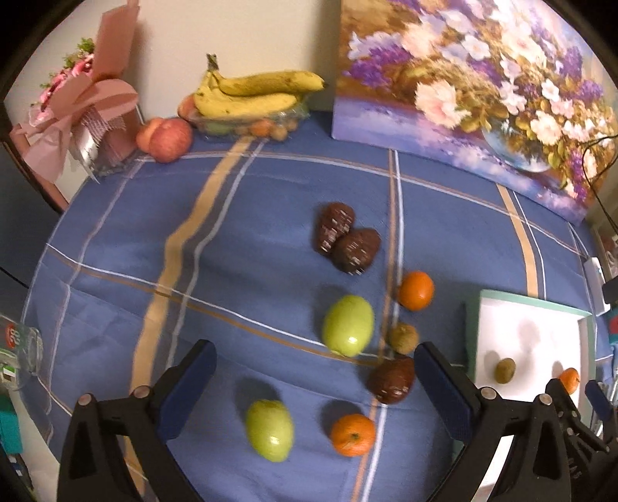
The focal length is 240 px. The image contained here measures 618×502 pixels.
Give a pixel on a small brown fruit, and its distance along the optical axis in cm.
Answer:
(403,338), 17.9 cm

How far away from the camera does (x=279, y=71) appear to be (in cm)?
25.5

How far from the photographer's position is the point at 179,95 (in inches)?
13.30

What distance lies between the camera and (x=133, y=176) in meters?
0.302

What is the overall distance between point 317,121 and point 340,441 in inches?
17.05

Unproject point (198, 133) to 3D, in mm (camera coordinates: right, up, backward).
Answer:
(-204, 248, -336)

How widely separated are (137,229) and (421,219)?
35.9cm

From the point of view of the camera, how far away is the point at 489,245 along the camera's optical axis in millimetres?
236

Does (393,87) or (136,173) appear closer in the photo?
(393,87)

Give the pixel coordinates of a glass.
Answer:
[19, 355]

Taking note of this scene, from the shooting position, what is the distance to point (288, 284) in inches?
8.62

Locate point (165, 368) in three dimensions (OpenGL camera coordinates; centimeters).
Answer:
(-13.9, -9.2, -18.0)

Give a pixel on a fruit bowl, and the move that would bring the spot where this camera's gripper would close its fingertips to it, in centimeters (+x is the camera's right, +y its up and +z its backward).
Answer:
(251,93), offset (-9.3, 30.8, -14.9)

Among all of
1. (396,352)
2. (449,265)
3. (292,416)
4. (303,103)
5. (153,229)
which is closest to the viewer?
(292,416)

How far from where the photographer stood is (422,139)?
0.938ft

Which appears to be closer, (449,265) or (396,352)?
(396,352)

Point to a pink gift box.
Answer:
(89, 116)

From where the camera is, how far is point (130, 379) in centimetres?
17.1

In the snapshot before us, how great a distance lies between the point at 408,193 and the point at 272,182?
17.0cm

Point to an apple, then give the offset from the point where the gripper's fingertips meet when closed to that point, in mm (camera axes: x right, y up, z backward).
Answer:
(170, 139), offset (-218, 237, -143)

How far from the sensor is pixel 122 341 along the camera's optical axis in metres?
0.187

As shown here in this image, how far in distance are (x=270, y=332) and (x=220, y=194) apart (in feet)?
0.595
